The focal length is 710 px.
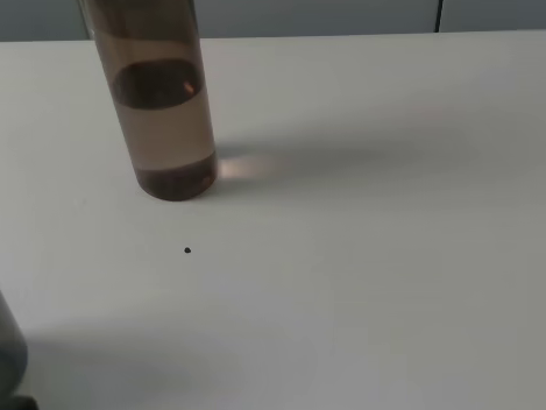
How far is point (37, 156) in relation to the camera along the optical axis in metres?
0.573

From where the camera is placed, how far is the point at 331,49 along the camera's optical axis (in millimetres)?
668

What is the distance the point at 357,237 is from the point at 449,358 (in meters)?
0.110

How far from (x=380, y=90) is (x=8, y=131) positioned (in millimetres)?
312

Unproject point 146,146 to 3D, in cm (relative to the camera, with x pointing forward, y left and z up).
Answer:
(49.4, 8.7, 4.0)

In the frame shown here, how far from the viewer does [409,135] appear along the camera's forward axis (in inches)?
22.48

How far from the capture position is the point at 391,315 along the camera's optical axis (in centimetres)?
44.9

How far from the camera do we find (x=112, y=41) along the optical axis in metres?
0.429

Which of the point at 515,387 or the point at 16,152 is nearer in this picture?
the point at 515,387

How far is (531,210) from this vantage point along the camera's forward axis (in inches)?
19.99

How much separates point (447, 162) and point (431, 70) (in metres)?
0.123

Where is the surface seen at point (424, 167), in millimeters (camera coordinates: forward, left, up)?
(544, -116, 29)

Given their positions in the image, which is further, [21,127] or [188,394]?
[21,127]

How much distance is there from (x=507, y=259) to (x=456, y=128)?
0.139 metres

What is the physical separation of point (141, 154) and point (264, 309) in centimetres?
14.1

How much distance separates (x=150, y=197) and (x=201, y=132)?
6.9cm

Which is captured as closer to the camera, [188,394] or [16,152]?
[188,394]

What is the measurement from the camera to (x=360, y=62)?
2.124ft

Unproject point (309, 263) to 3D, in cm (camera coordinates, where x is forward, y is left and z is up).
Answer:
(48.1, -2.5, -4.0)

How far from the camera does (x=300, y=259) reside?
0.484 m

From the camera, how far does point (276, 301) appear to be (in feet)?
1.510
